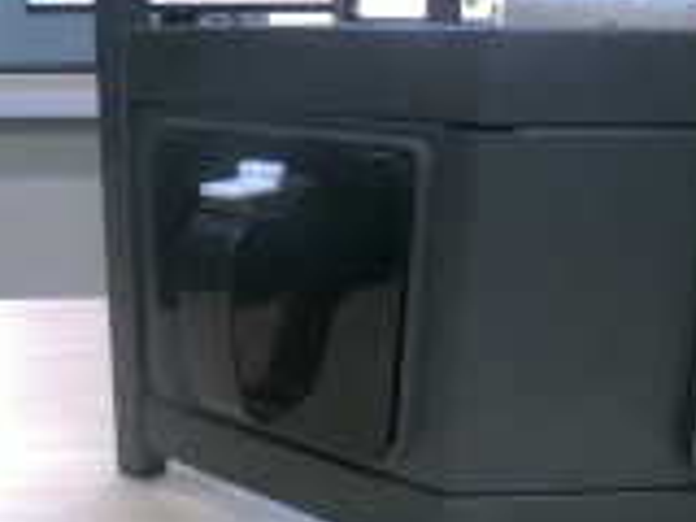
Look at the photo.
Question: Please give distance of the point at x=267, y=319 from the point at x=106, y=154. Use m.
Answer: 0.091 m

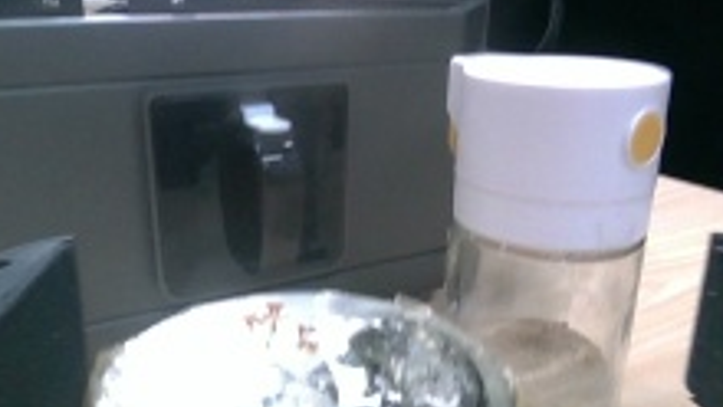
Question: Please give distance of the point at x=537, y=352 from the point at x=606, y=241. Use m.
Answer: 0.039 m

